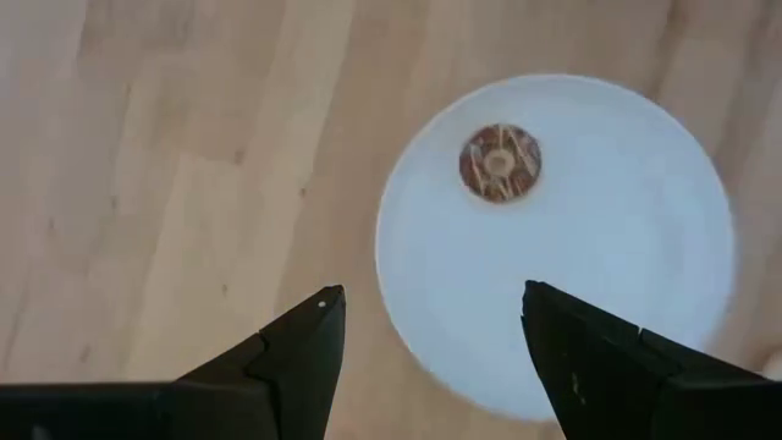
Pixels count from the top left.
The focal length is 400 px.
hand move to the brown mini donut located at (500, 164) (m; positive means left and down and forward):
-0.054, -0.007, 0.143
